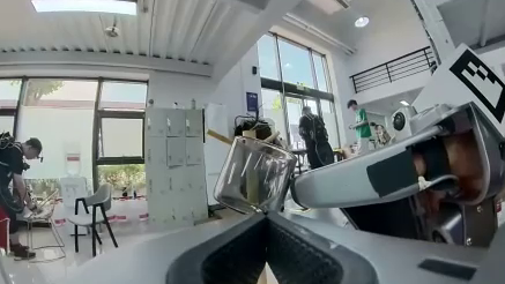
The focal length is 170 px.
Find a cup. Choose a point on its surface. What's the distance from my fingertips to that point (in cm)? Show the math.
Where the fingertips would meet: pixel (274, 206), depth ≈ 11.0 cm
Cup: pixel (254, 173), depth ≈ 11.4 cm
Forward = object depth - fingertip depth = 11.4 - 11.0 = 0.4 cm
Right of the fingertips ≈ -1.3 cm
Down from the fingertips ≈ -2.2 cm
Distance = √(forward² + right² + down²) = √(0.4² + (-1.3)² + (-2.2)²) = 2.6 cm
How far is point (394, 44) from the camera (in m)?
4.948
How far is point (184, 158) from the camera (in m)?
2.532
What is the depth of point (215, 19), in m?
2.197
